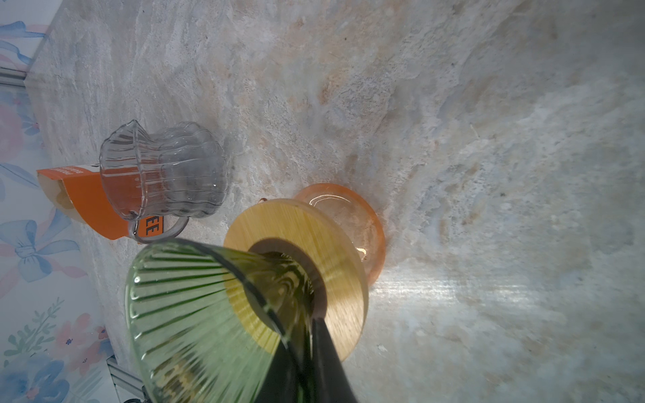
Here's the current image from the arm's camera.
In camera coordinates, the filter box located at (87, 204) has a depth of 10.2 in.
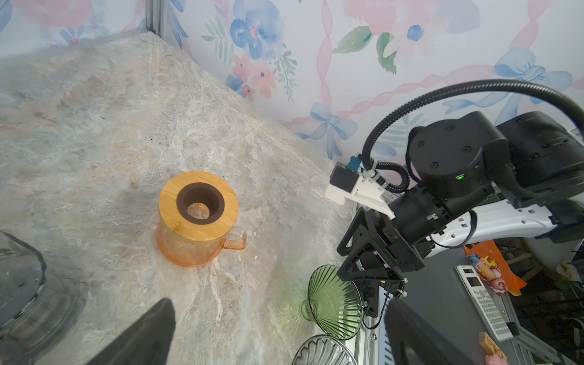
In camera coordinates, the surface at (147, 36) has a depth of 22.5 in.
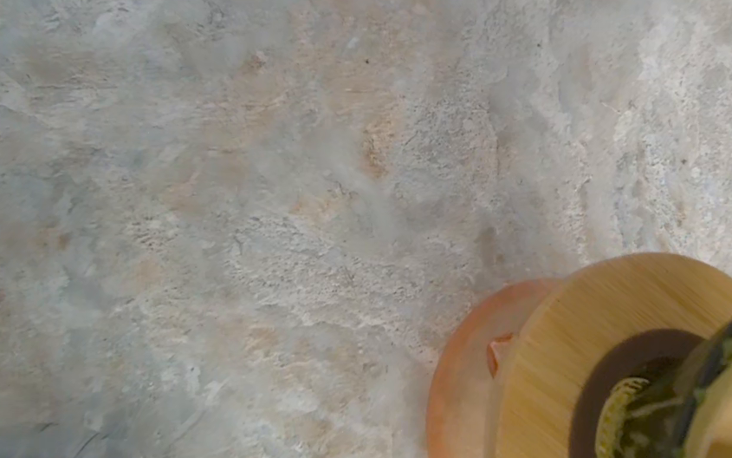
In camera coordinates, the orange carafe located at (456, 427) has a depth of 8.7 in.
